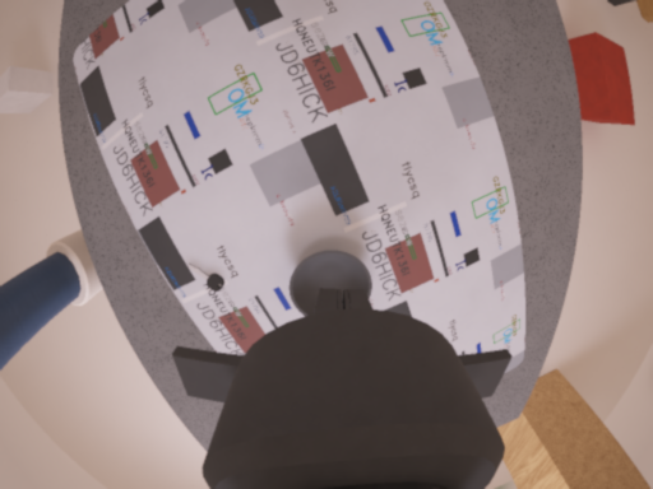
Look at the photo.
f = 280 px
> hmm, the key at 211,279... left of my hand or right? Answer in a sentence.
For the key at 211,279, it's left.
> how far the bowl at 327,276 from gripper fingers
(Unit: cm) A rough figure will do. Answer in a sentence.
I'd put it at 12 cm.
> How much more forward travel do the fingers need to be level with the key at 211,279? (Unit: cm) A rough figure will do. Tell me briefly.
Close to 11 cm.
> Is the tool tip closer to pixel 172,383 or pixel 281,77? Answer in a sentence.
Pixel 281,77 is the closer one.
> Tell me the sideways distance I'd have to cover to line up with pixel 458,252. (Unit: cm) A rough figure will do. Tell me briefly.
Best guess: 13 cm to the right.
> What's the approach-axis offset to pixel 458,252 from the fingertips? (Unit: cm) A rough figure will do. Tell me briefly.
Estimated 12 cm.
